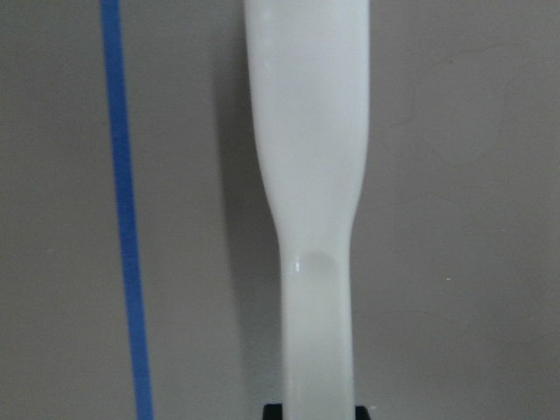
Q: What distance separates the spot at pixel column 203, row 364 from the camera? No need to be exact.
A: 25 cm
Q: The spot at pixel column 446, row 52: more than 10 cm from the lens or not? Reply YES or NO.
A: YES
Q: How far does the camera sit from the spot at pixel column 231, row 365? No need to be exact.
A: 26 cm
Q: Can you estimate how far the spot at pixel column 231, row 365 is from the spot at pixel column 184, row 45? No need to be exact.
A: 19 cm
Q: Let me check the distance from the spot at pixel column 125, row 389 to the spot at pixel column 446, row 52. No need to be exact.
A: 29 cm
